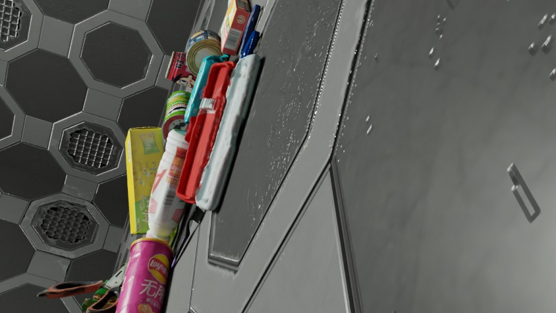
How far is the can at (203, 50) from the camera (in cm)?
113.2
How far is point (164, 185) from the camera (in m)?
0.96
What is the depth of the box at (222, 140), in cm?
79.4
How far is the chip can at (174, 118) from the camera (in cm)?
129.3
